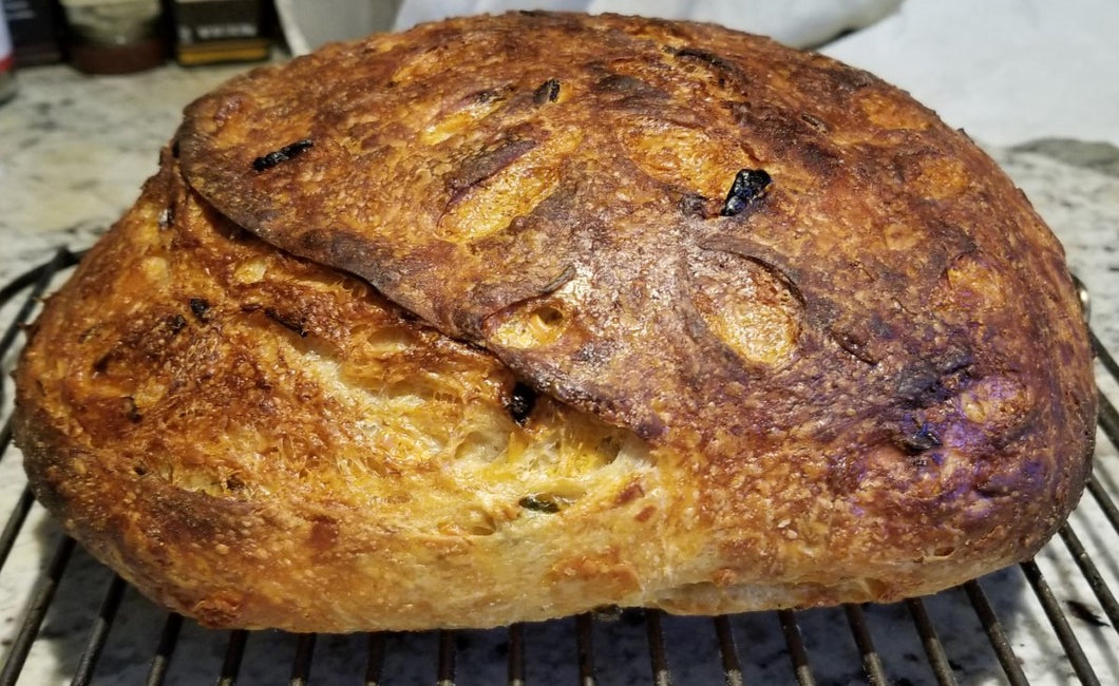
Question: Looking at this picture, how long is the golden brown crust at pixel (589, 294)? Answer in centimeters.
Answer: 24.0cm

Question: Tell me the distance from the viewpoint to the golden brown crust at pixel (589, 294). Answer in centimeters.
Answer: 36.2cm

